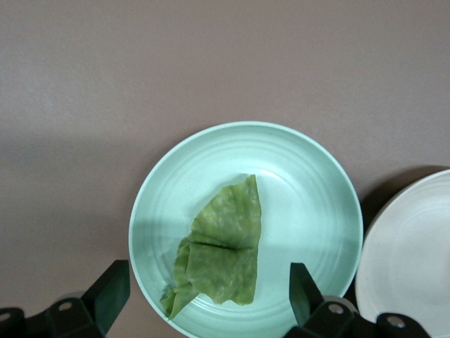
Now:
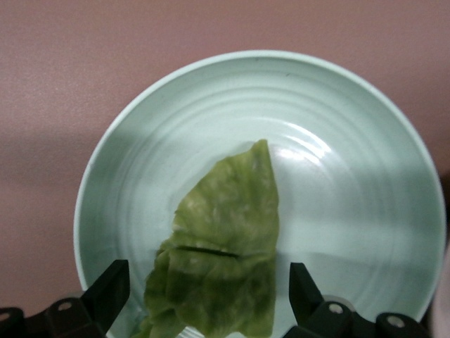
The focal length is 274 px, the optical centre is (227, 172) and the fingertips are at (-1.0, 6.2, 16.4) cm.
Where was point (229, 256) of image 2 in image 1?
[228, 248]
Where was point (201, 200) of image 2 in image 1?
[212, 212]
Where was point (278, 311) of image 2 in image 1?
[257, 286]
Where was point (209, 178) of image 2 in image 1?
[217, 198]
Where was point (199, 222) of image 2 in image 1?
[210, 226]
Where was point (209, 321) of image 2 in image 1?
[214, 290]
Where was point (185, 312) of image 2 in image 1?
[199, 284]
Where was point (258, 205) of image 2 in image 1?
[248, 216]
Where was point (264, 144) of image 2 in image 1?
[253, 177]
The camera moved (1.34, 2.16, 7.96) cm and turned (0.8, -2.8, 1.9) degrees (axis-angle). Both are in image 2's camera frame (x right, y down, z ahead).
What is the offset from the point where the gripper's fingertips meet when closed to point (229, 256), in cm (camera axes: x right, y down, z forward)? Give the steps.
Same point in image 1: (228, 248)
Lens distortion: small
With the camera's turn undone = (228, 248) rotated by (-0.8, 2.8, -1.9) degrees = (244, 252)
Disparity in x = 244 - 229 = 15 px
Pixels from centre = 244 - 227 = 17 px
Depth = (focal length * move right - pixels from centre * move ahead) / disparity = (274 * 1.34 - 17 * 7.96) / 15 = (367.16 - 135.32) / 15 = 231.84 / 15 = 15.5 cm
Right of the camera = (x - centre x) * depth / focal length = (229 - 227) * 15.5 / 274 = 0.1 cm
Down from the camera = (y - centre y) * depth / focal length = (256 - 172) * 15.5 / 274 = 4.8 cm
Offset = (right, down, depth) - fingertips = (0.1, 4.8, 15.5) - (-1.0, 6.2, 16.4) = (1.1, -1.4, -0.9) cm
Would closing now pinch that exact spot? maybe
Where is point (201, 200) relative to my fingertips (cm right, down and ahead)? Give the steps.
Same point in image 1: (212, 212)
Lens distortion: small
With the camera's turn undone = (212, 212) rotated by (-0.8, 2.8, -1.9) degrees = (227, 216)
Disparity in x = 227 - 201 = 26 px
Pixels from centre = 227 - 227 = 0 px
Depth = (focal length * move right - pixels from centre * move ahead) / disparity = (274 * 1.34 - 0 * 7.96) / 26 = (367.16 - 0) / 26 = 367.16 / 26 = 14.1 cm
Right of the camera = (x - centre x) * depth / focal length = (201 - 227) * 14.1 / 274 = -1.3 cm
Down from the camera = (y - centre y) * depth / focal length = (200 - 172) * 14.1 / 274 = 1.4 cm
Offset = (right, down, depth) - fingertips = (-1.3, 1.4, 14.1) - (-1.0, 6.2, 16.4) = (-0.3, -4.8, -2.3) cm
Would closing now pinch that exact spot? no
